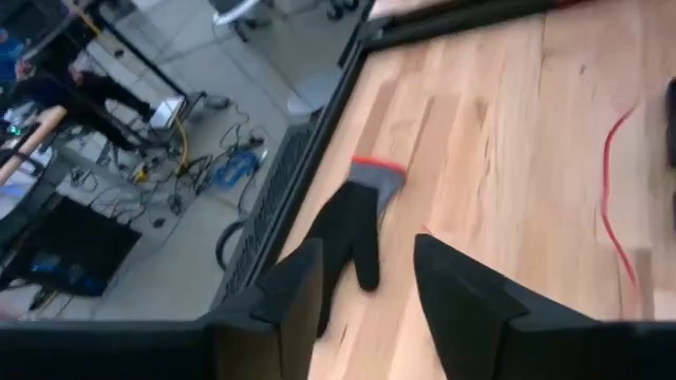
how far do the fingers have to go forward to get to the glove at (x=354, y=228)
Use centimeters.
24.6 centimeters
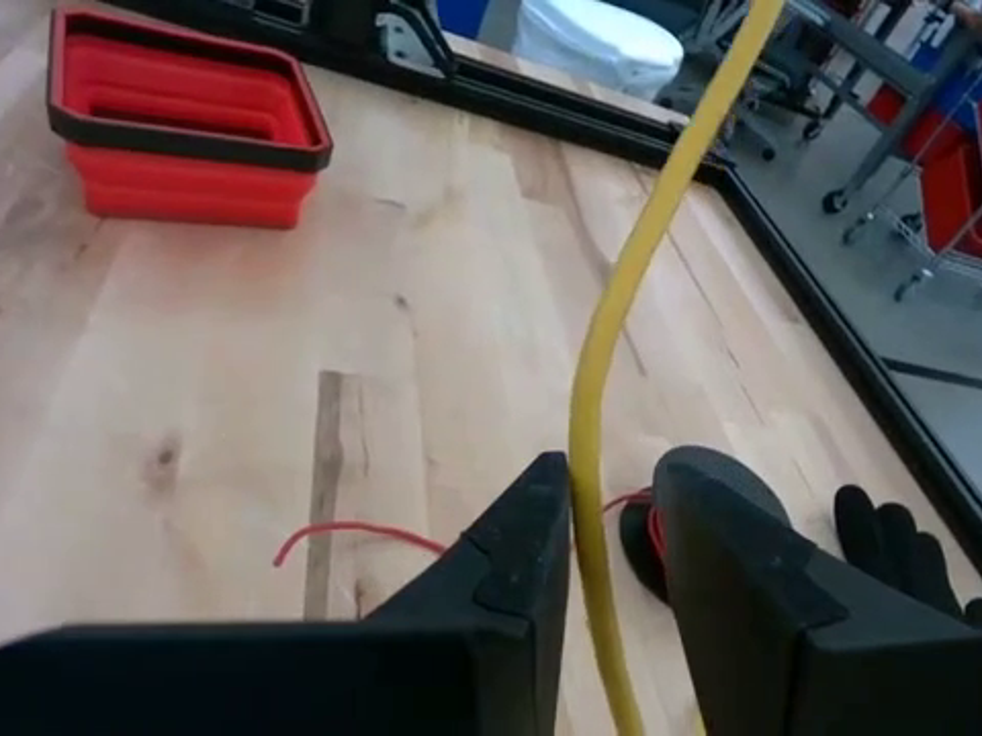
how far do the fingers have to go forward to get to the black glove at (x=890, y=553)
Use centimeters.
18.0 centimeters
